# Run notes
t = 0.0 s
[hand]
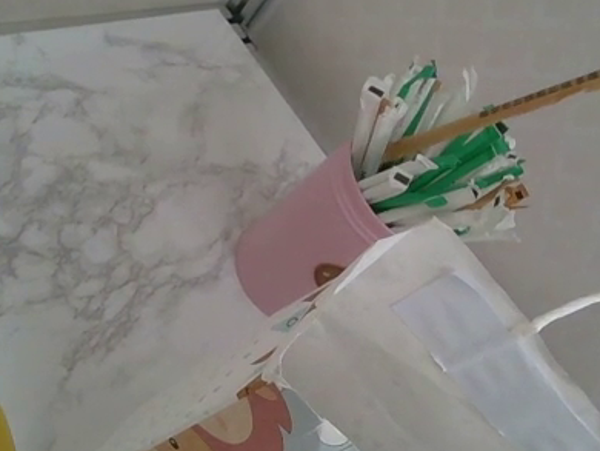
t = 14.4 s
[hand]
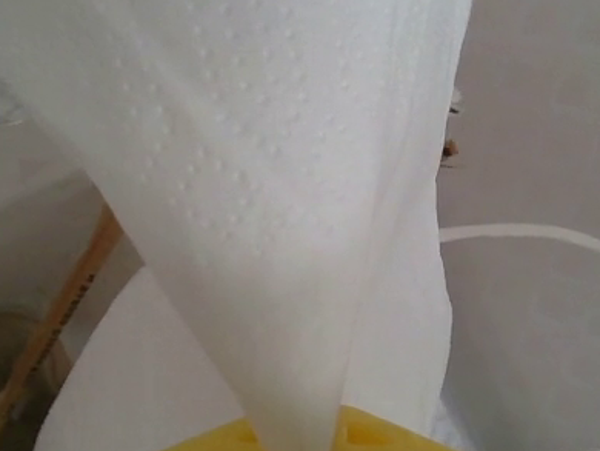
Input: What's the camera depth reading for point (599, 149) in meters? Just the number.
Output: 0.506
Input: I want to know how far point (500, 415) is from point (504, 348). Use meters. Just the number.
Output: 0.079
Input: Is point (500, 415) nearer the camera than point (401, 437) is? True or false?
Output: False
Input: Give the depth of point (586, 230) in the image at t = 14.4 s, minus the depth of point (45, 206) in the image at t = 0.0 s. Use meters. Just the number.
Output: 0.082
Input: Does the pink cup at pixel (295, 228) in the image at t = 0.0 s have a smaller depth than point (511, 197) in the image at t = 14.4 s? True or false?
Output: True
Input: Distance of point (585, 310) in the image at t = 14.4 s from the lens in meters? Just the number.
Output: 0.546
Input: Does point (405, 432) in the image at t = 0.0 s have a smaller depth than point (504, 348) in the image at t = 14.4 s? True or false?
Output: True
